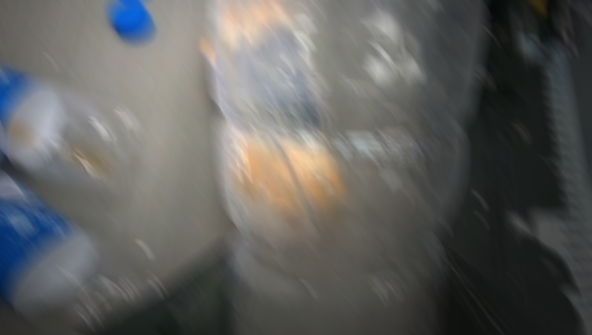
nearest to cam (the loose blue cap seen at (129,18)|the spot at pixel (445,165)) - the spot at pixel (445,165)
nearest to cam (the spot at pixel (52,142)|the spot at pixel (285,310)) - the spot at pixel (285,310)
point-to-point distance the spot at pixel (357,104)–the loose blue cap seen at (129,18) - 37 cm
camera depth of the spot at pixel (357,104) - 10 cm
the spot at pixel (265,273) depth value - 11 cm
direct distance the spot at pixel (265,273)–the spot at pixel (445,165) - 5 cm
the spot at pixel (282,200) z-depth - 11 cm
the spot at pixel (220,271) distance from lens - 12 cm
